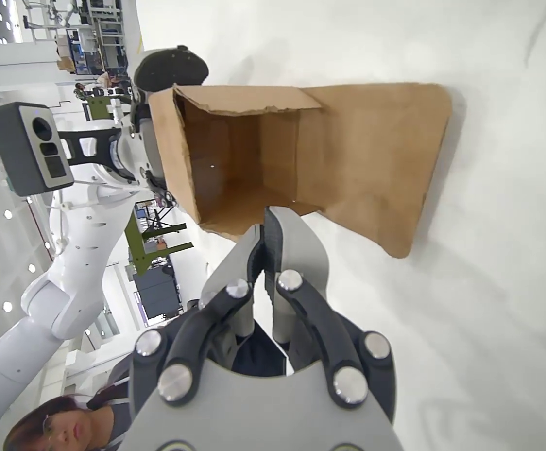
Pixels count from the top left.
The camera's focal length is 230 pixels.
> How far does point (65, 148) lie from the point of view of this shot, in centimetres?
About 22.2 centimetres
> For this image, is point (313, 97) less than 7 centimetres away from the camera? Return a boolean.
False
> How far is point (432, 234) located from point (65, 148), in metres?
About 0.317 metres
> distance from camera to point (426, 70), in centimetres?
About 8.2 centimetres
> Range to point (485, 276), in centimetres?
About 8.5 centimetres
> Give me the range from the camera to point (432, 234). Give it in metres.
About 0.099 metres
